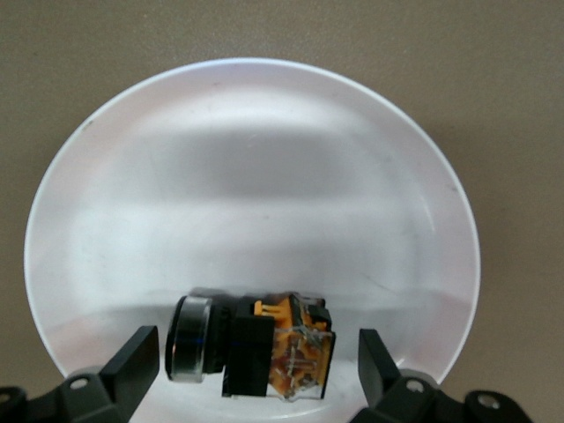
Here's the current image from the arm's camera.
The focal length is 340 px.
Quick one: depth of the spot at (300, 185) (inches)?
5.7 inches
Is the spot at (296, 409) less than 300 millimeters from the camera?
Yes
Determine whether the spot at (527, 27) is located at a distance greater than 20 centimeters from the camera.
No
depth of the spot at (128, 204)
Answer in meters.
0.146 meters
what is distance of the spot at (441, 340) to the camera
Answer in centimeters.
15.1 centimeters
